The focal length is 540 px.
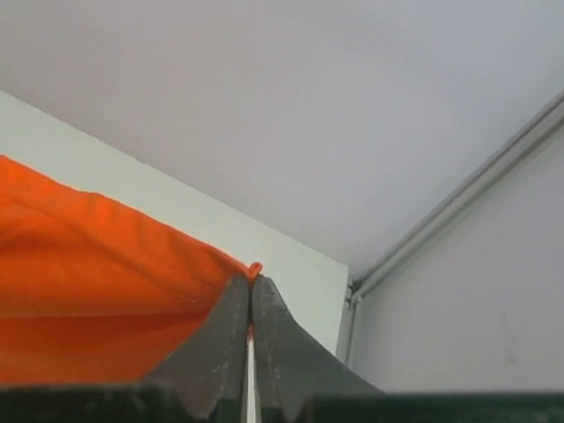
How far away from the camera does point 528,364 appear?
0.541 meters

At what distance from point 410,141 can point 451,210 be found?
12.6 centimetres

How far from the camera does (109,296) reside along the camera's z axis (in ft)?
0.576

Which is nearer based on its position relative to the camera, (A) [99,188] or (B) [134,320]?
(B) [134,320]

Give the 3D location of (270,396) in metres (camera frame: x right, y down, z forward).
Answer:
(-0.002, 0.025, 0.072)

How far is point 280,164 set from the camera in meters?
0.838

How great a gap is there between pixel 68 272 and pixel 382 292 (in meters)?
0.779

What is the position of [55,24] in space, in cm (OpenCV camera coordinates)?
(-31.9, -26.4, 74.6)

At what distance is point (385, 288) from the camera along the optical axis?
2.984ft

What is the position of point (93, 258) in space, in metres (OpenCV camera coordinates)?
(-0.065, 0.016, 0.181)

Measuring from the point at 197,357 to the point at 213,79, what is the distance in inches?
27.81

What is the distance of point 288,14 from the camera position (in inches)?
26.56

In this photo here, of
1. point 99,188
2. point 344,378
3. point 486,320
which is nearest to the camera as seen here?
point 344,378

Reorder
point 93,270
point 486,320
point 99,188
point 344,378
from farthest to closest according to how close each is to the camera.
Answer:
point 99,188 → point 486,320 → point 93,270 → point 344,378

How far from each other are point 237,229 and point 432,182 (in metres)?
0.317

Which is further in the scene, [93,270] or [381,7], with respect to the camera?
[381,7]

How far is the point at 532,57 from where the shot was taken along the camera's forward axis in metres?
0.654

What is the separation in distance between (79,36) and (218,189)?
314 mm

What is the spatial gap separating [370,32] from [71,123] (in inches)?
19.51

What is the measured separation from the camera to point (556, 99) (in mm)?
678

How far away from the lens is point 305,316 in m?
0.854

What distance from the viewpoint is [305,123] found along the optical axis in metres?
0.778

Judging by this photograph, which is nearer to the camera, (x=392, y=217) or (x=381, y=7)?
(x=381, y=7)
